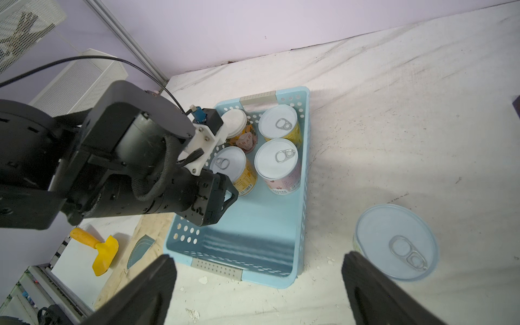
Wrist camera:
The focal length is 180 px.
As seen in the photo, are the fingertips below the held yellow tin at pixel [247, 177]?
yes
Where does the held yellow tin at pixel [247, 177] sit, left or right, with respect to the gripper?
left
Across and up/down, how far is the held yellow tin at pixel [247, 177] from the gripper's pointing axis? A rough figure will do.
1 in to the left / 4 in down
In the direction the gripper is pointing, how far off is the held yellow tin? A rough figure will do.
around 9 in
